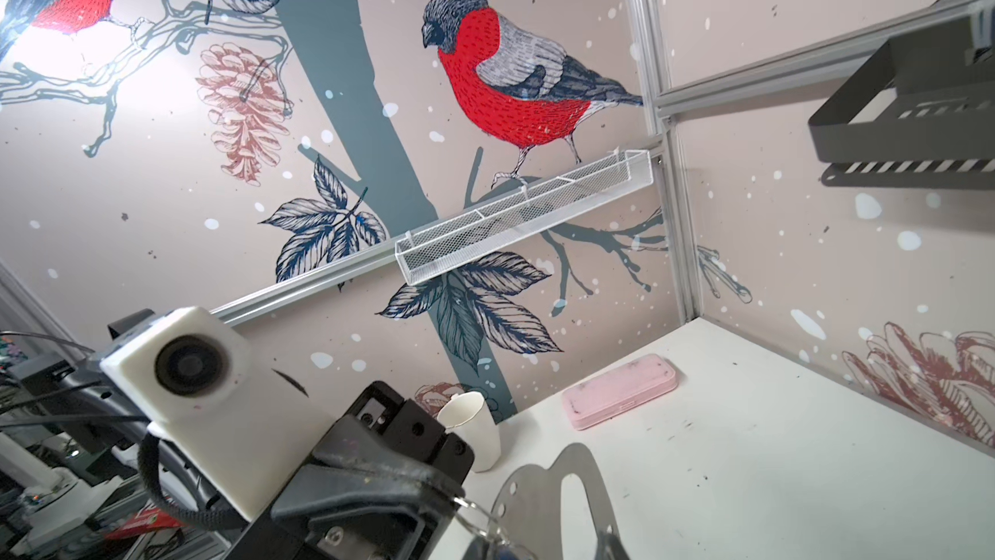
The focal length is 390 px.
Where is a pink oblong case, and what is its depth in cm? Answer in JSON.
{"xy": [643, 378], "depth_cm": 69.9}
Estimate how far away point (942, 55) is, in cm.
34.2
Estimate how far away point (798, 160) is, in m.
0.553
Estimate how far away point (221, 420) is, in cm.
15.3
